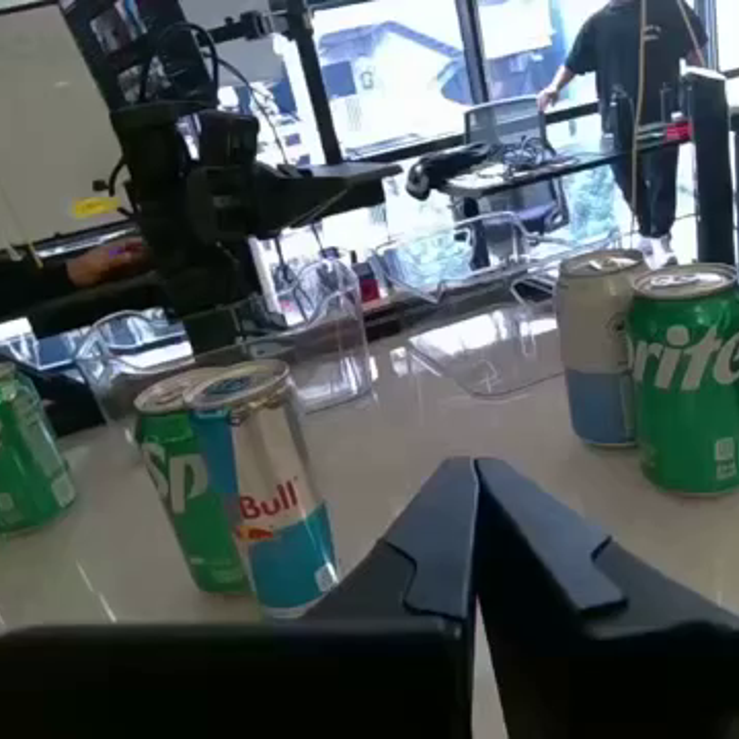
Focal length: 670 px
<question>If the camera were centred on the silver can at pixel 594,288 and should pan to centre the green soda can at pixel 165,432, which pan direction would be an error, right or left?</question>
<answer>Right</answer>
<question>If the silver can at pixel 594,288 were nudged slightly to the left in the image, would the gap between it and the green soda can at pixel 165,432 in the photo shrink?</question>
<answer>Yes</answer>
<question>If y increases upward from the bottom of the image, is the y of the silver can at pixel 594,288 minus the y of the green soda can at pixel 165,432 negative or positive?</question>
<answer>Positive</answer>
